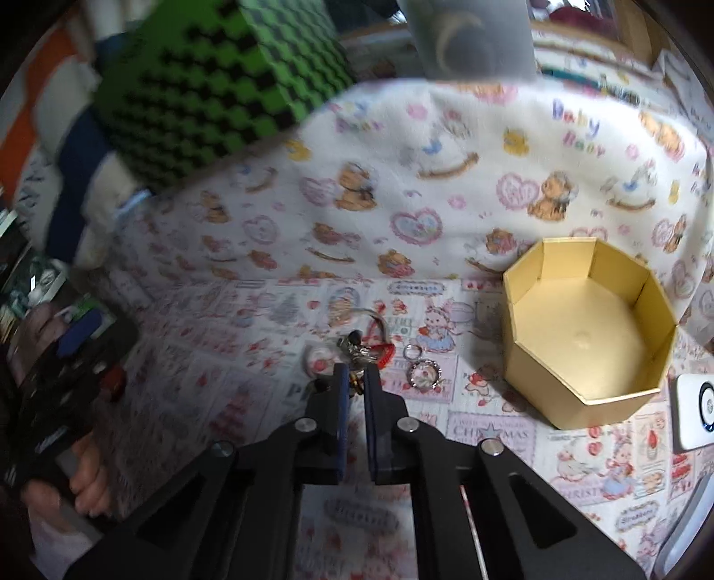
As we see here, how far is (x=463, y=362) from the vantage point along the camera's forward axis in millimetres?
163

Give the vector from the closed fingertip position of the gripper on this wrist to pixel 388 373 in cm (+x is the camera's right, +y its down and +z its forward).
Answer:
(2.1, 1.1, 4.3)

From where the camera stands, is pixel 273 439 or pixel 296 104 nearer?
pixel 273 439

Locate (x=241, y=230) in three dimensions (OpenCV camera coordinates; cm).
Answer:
(-10.4, -6.4, 23.0)

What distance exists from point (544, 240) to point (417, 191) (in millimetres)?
96

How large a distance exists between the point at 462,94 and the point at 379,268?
0.150 meters

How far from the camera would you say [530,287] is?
0.174 meters

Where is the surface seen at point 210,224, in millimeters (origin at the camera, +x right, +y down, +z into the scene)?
(-140, -74, 230)

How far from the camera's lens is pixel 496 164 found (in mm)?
130

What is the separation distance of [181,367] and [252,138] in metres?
0.217

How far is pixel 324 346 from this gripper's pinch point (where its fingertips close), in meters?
0.078

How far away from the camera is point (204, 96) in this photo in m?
0.108

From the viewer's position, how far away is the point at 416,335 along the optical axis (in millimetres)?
186

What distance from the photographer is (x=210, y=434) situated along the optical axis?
6.79 inches

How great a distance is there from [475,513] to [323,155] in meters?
0.190

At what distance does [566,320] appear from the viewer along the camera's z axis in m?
0.147

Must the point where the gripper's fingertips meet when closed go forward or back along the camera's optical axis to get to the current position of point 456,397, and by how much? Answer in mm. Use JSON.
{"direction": "forward", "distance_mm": 19}

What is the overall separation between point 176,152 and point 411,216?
6.97 inches

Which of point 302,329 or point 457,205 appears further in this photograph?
point 302,329

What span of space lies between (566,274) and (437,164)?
0.131 meters

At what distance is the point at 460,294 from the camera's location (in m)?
0.195

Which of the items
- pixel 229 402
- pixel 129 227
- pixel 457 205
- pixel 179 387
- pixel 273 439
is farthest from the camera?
pixel 129 227

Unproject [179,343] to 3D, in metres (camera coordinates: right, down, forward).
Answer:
(-0.192, 0.046, 0.253)

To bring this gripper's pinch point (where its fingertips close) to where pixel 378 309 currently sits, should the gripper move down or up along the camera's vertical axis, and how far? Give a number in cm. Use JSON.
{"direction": "up", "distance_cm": 3.0}

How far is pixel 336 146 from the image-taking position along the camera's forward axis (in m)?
0.148

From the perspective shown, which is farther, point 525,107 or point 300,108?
point 300,108

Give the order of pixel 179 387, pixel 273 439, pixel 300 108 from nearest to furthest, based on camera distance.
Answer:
pixel 273 439, pixel 300 108, pixel 179 387
